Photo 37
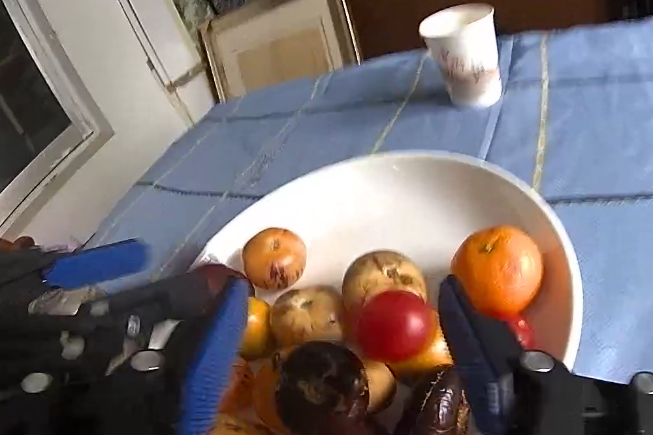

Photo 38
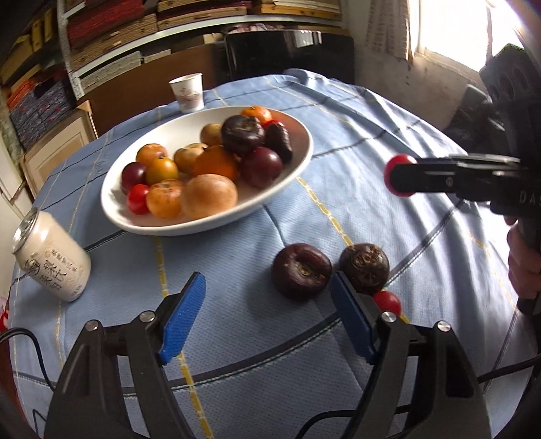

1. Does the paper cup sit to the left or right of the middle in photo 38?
left
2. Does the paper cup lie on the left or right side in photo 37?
right
